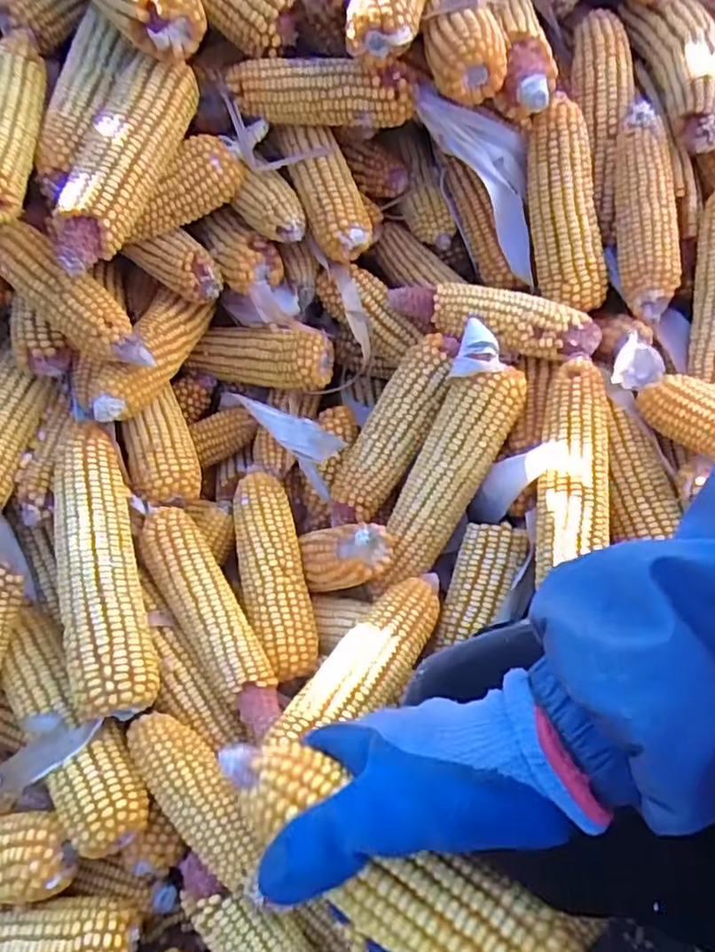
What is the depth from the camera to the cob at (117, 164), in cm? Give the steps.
Edges: (177, 64), (67, 270)
Actual span across the line of sight ≈ 17.6 cm
Span in the image = √((177 − 67)² + (270 − 64)²) = 234 px
Focal length ≈ 670 px
Distance = focal length × actual span / span in the image = 670 × 17.6 / 234 = 50.4 cm
